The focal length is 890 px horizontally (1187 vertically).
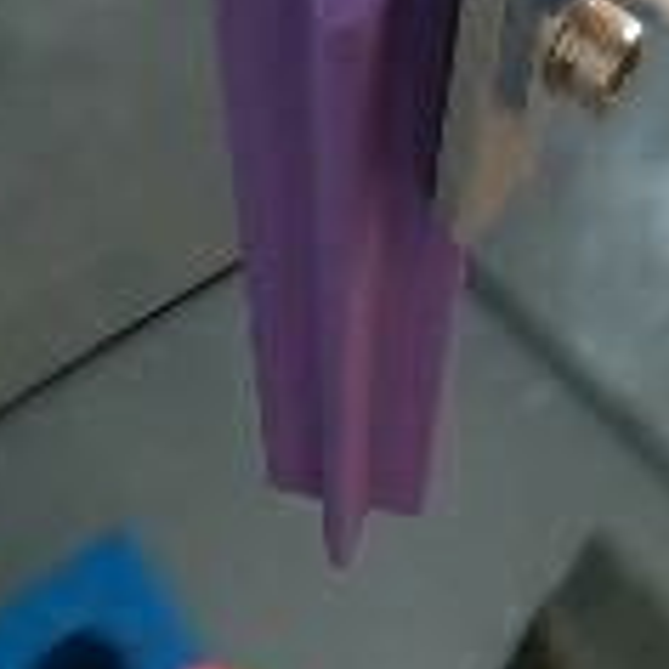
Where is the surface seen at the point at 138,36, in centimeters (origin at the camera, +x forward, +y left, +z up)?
(52.3, 11.8, 13.5)

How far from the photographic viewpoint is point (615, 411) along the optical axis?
24.04 inches

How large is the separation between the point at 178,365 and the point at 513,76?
1.416ft

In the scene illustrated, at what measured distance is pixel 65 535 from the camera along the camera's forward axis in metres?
0.441

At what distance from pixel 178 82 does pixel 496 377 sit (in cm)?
25.5

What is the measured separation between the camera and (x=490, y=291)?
0.649 meters

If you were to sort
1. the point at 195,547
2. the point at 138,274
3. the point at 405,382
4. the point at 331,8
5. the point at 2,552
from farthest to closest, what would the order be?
the point at 138,274 > the point at 195,547 > the point at 2,552 > the point at 405,382 > the point at 331,8

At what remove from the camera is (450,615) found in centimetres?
48.4

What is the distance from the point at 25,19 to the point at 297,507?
249 millimetres

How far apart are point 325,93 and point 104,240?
413 mm

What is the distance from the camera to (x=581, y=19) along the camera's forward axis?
0.108 meters

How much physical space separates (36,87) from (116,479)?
0.543 ft

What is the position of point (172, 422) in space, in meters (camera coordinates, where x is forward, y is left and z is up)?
(0.501, 0.091, -0.036)

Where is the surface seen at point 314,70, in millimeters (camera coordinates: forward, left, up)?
(116, 3, 26)

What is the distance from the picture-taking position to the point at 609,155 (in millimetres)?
639

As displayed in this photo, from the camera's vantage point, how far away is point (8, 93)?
0.463 metres

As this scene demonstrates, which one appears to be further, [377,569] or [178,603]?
[377,569]

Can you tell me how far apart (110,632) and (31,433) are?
13.6 cm

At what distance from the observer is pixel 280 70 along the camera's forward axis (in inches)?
5.04

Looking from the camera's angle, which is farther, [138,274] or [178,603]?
[138,274]

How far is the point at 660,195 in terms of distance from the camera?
62.4 cm

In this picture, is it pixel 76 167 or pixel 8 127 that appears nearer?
pixel 8 127

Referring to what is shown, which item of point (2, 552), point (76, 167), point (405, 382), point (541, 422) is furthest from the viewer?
point (541, 422)
